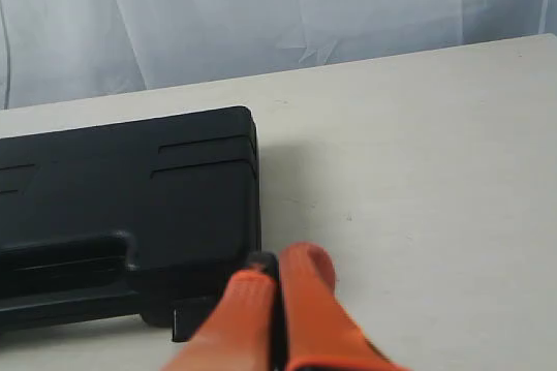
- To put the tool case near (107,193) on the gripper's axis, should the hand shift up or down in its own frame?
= down
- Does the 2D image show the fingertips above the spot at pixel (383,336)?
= yes
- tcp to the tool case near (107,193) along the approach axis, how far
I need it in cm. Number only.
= 25.8
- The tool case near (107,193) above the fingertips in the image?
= yes
